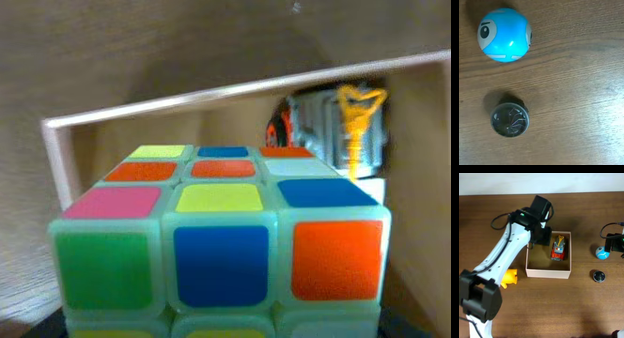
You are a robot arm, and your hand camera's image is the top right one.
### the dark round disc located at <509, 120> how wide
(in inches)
2.0 inches

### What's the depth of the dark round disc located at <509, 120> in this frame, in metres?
0.238 metres

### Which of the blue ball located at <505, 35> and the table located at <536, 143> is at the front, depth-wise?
the blue ball

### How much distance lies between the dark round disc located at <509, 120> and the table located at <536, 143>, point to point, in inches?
2.8 inches

